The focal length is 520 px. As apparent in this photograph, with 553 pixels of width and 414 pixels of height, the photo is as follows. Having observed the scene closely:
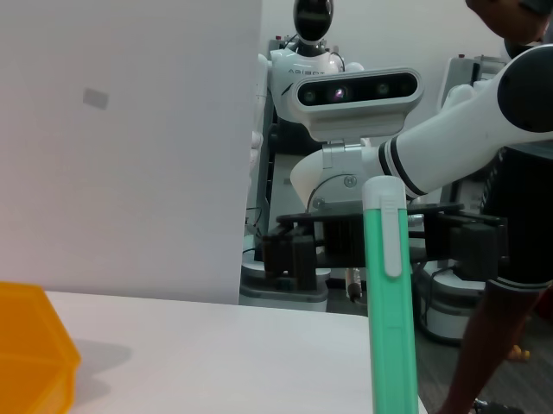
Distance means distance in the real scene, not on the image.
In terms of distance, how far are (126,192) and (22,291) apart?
296mm

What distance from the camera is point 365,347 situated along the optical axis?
0.634 m

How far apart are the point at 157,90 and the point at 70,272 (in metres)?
0.275

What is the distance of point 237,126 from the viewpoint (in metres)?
0.696

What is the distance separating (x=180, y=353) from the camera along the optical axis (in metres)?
0.582

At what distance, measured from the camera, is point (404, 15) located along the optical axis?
2676mm

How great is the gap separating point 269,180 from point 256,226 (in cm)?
23.2

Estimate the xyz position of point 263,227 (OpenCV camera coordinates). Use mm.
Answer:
(-37, 88, 2571)

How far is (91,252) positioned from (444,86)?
7.752ft

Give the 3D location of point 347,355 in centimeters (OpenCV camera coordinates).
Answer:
(8.9, 17.0, 61.1)

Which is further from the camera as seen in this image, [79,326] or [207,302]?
[207,302]

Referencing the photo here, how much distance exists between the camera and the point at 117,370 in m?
0.539

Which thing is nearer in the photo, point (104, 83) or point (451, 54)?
point (104, 83)

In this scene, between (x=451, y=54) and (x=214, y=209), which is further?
(x=451, y=54)

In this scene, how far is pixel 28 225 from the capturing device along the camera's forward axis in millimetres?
705

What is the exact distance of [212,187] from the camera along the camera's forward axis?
71.1 centimetres

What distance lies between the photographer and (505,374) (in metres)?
2.024

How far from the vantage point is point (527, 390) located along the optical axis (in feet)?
6.310

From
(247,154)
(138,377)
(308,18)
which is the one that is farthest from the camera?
(308,18)

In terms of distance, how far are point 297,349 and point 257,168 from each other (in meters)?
1.937

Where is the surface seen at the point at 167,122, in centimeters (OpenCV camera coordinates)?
(-13.5, -11.3, 68.8)

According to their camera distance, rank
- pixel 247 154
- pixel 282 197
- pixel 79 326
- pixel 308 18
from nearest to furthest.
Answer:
1. pixel 79 326
2. pixel 247 154
3. pixel 308 18
4. pixel 282 197

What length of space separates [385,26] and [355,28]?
0.155m
